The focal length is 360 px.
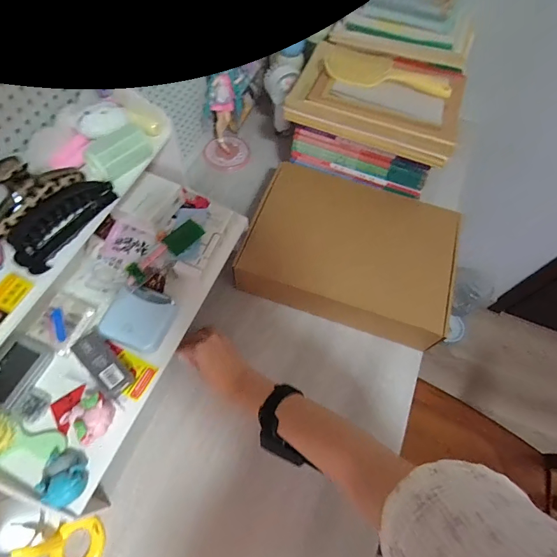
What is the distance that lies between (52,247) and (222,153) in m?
0.498

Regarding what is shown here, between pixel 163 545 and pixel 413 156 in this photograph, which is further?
pixel 413 156

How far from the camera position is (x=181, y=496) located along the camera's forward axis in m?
0.518

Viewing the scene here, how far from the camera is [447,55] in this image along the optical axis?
0.675 m

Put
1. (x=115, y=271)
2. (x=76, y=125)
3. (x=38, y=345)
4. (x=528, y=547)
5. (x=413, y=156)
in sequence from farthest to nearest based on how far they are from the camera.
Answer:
(x=413, y=156)
(x=115, y=271)
(x=38, y=345)
(x=76, y=125)
(x=528, y=547)

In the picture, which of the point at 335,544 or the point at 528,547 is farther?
the point at 335,544

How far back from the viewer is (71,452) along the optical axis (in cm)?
43.4

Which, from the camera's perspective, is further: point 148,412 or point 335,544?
point 148,412

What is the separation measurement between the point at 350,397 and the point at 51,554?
461mm

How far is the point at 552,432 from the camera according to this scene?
4.046ft

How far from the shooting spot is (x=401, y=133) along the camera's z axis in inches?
24.16

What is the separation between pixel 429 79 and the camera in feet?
2.159

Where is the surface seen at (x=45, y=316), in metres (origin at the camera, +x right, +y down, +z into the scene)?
(-0.325, 0.053, 0.498)

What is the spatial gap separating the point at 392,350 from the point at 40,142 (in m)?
0.584

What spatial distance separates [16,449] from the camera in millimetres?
426

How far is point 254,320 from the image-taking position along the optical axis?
2.088 ft

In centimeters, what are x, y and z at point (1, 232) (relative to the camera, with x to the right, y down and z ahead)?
(-29.8, -5.0, 38.4)

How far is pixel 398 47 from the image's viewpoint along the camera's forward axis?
699mm

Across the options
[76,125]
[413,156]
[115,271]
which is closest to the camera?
[76,125]

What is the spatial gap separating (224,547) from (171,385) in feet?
0.768

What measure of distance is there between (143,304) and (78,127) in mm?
234

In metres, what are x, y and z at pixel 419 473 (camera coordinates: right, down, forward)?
(0.112, 0.154, 0.282)

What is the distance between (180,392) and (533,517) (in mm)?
460
